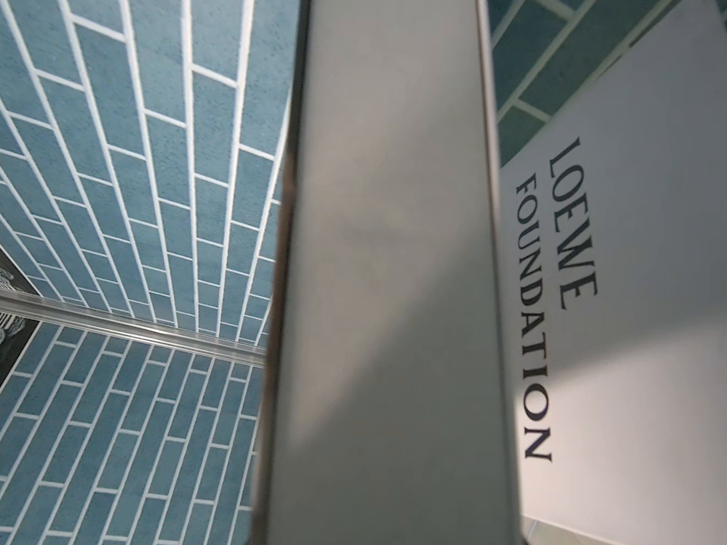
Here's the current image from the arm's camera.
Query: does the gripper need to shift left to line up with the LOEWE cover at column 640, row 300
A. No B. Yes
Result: A
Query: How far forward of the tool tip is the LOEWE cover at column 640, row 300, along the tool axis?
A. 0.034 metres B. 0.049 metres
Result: B
